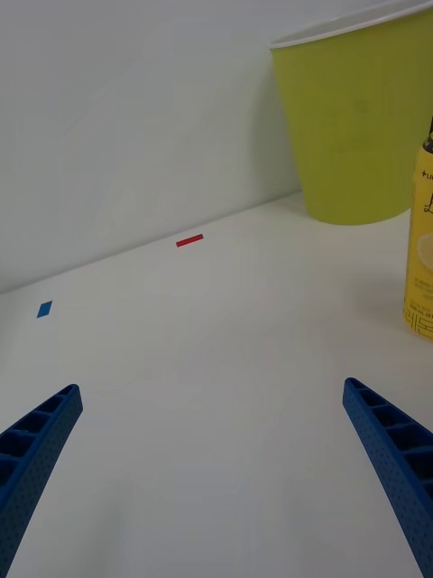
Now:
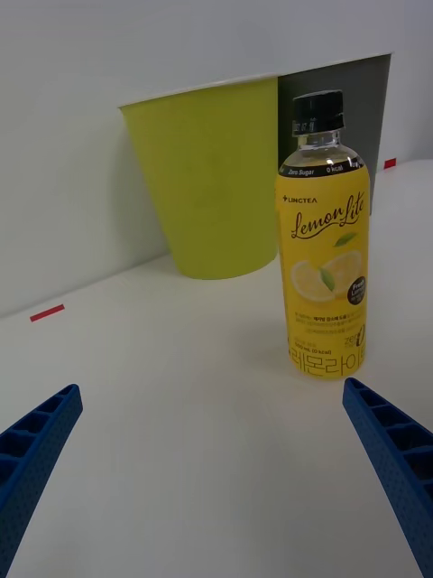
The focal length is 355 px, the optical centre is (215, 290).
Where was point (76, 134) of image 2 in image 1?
[225, 74]
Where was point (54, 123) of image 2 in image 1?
[207, 64]
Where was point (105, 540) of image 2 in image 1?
[230, 421]
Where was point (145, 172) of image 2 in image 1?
[287, 115]
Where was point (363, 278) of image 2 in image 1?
out of view
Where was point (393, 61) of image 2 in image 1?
out of view
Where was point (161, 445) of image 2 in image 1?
[276, 367]
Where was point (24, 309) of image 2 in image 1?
[172, 234]
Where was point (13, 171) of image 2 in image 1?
[171, 113]
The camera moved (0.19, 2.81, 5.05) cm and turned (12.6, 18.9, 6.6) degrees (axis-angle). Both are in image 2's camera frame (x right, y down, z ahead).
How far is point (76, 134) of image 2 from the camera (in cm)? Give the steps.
Same point in image 1: (225, 74)
Lens distortion: small
Corrected for the turn = (225, 74) rotated by (-12.6, -18.9, -6.6) degrees = (89, 168)
Shift in y = 168 - 134 = 34 px
Pixels from centre = 168 - 290 = -122 px
Depth = (focal length * move down - pixels from centre * move ahead) / shift = (355 * 2.81 - (-122) * 5.05) / 34 = (997.55 - (-616.1)) / 34 = 1613.65 / 34 = 47.5 cm
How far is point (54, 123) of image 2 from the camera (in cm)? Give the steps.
Same point in image 1: (207, 64)
Lens distortion: small
Corrected for the turn = (207, 64) rotated by (-12.6, -18.9, -6.6) degrees = (70, 159)
Shift in y = 159 - 123 = 36 px
Pixels from centre = 159 - 290 = -131 px
Depth = (focal length * move down - pixels from centre * move ahead) / shift = (355 * 2.81 - (-131) * 5.05) / 36 = (997.55 - (-661.55)) / 36 = 1659.1 / 36 = 46.1 cm
